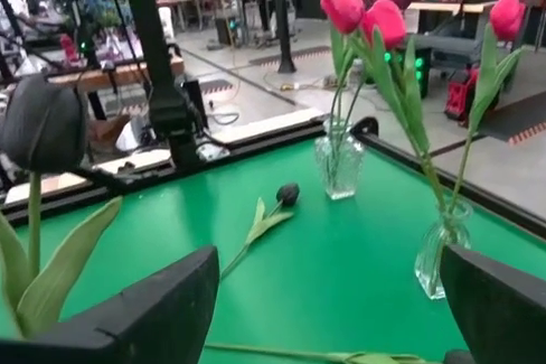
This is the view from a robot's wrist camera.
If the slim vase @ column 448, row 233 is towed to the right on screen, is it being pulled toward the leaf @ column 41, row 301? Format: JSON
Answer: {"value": "no"}
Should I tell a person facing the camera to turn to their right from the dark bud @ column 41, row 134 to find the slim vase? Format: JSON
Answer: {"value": "no"}
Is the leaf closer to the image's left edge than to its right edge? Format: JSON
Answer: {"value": "yes"}
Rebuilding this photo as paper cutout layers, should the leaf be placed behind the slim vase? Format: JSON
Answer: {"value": "no"}
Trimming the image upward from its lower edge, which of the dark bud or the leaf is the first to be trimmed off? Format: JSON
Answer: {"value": "the leaf"}
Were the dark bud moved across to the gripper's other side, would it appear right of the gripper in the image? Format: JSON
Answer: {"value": "yes"}
